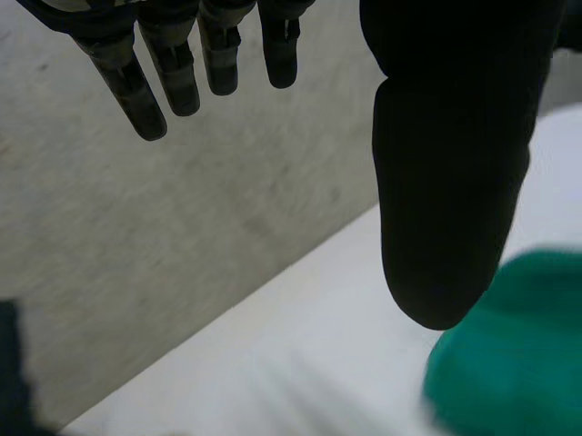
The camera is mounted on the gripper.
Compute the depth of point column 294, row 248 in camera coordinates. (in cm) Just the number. 71.1
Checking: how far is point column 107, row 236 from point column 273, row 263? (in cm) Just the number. 29.3
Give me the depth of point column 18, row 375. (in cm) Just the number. 28.7
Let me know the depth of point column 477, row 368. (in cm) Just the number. 26.6
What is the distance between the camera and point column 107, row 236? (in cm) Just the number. 57.5
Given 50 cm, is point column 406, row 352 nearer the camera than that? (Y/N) Y
